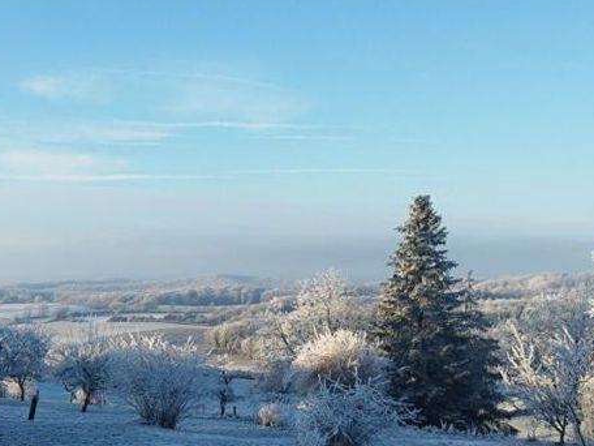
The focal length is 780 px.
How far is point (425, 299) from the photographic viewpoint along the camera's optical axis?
3063 cm

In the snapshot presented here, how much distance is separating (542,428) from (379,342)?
9.87m

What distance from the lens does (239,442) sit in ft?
58.1

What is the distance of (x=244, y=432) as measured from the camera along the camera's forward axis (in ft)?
69.8

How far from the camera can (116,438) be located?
16574 millimetres

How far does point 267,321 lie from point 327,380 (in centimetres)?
3617

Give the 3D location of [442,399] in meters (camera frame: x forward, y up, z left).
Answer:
(30.02, -6.68, -5.33)

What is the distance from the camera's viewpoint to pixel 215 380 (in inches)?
1039

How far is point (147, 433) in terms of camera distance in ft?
59.0

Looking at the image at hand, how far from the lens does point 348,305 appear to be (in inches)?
1947

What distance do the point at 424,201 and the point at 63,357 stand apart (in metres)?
15.7

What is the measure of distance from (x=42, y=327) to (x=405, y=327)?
28605 mm

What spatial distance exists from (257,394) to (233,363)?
23972mm

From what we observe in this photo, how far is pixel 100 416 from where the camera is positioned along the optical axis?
75.8 feet

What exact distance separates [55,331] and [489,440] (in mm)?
34857

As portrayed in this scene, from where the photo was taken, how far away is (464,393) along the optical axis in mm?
30671

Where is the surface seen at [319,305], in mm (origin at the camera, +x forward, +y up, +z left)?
(48608, -5166, -1275)

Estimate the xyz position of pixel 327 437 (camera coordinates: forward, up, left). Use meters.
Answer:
(13.54, -3.73, -0.51)

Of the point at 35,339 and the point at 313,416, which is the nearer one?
the point at 313,416
